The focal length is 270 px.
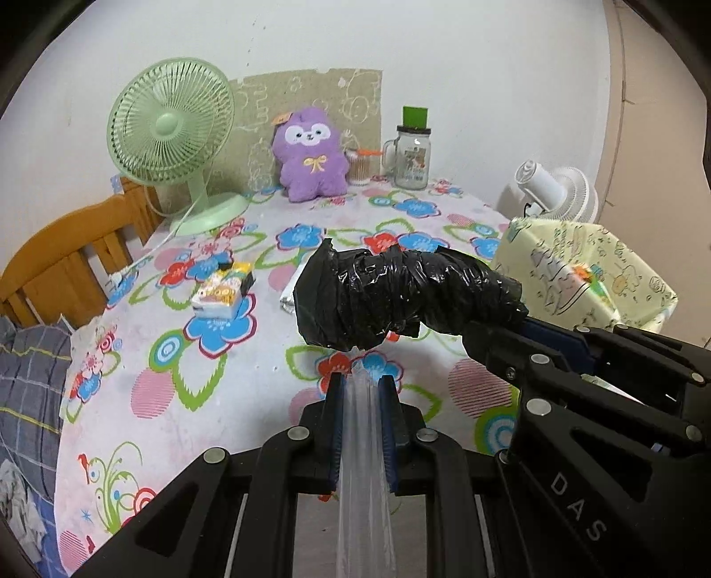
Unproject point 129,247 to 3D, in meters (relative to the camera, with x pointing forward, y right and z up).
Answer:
(0.521, -0.605, 0.168)

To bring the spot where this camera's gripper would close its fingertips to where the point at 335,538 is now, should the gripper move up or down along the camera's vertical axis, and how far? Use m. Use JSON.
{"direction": "down", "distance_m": 0.104}

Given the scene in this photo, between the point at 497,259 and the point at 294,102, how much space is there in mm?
547

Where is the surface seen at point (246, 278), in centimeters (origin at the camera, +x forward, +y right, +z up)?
(28.6, -12.4, 3.6)

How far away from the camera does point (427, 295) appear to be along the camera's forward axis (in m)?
0.114

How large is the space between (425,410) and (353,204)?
398mm

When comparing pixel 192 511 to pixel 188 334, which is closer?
pixel 192 511

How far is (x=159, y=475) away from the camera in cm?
13.8

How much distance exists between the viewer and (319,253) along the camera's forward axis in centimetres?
11.7

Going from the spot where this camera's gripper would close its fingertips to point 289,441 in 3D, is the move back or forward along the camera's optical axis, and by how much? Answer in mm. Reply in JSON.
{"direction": "back", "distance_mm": 57}

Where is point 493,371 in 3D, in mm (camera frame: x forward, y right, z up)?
(97, 53, -24)

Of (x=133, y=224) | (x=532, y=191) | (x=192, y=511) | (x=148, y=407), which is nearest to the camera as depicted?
(x=192, y=511)

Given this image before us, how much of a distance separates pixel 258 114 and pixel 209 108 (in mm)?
225

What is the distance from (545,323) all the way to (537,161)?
986 millimetres

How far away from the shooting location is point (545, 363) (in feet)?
0.247

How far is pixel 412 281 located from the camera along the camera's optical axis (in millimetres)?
114

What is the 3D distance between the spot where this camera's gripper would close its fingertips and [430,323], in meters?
0.045

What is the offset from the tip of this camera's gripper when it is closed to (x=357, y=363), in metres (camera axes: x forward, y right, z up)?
(0.093, -0.001, -0.009)

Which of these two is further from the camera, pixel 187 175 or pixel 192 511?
pixel 187 175

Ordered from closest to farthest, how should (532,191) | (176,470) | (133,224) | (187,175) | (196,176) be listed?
(176,470)
(187,175)
(196,176)
(133,224)
(532,191)

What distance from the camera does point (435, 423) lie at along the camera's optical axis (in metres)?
0.182

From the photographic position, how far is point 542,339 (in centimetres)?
10.3

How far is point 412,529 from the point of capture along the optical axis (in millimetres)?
127

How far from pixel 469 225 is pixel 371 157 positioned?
0.867ft

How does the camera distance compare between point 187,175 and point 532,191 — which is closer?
point 187,175

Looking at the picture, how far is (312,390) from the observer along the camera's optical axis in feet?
0.673

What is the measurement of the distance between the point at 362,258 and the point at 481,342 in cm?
6.5
